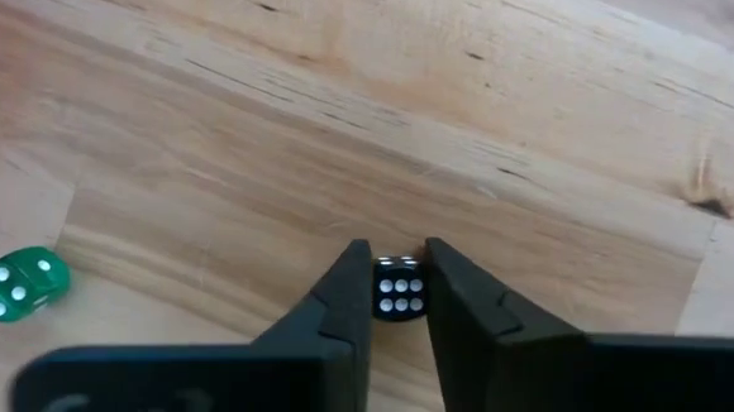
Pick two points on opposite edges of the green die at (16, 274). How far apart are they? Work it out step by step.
Physical size ≈ 1.5 cm
Edges: (6, 256), (35, 309)
Size in pixels = √((35 - 6)² + (309 - 256)²) = 60 px
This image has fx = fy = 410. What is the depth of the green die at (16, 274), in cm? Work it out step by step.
Distance = focal length × physical size / size in pixels = 410 × 1.5 / 60 = 10.2 cm
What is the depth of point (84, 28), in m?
0.10
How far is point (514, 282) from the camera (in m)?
0.11
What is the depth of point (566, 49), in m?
0.11
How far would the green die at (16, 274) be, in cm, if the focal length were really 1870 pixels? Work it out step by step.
Distance = focal length × physical size / size in pixels = 1870 × 1.5 / 60 = 46.8 cm
